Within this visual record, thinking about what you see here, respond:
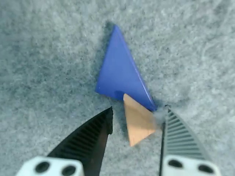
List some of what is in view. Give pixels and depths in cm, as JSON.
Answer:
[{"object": "blue triangle", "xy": [119, 73], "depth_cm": 11.7}, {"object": "tan triangle", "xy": [138, 122], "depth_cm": 12.3}]

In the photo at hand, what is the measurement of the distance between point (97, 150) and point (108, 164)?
59 mm

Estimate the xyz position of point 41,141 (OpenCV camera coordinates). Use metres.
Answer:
(-0.066, 0.047, 0.147)

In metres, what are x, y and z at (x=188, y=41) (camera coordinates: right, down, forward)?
(0.047, -0.031, 0.110)

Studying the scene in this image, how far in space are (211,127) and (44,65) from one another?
13.5 cm

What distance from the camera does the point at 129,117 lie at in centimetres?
12.1

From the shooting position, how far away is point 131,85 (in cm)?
12.0

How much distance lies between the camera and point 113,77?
0.119 m

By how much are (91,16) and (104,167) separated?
0.125 metres

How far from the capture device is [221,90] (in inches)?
4.63

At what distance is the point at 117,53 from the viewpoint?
113 millimetres

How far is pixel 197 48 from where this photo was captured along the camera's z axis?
111 millimetres

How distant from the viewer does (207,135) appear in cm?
12.9

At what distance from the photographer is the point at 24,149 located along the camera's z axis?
0.497 ft

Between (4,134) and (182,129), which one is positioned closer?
(182,129)

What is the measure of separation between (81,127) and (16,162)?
4.05 inches

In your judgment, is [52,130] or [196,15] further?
[52,130]
